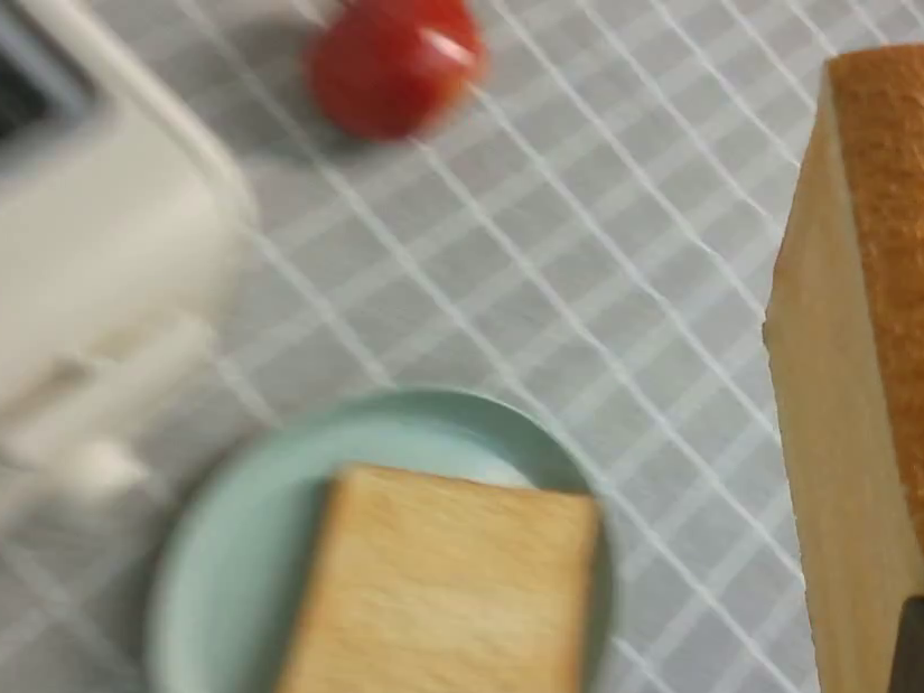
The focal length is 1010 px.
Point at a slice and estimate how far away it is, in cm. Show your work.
Position in the image: (437, 645)
Edges: (302, 608), (582, 637)
Span in the image = sqrt((582 - 302)**2 + (637 - 608)**2) = 281 px
True span ~ 11.3 cm
Depth = focal length * true span / span in the image = 1010 * 11.3 / 281 = 40.6 cm
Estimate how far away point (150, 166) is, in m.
0.292
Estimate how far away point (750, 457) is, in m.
0.543
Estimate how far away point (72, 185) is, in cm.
28.2
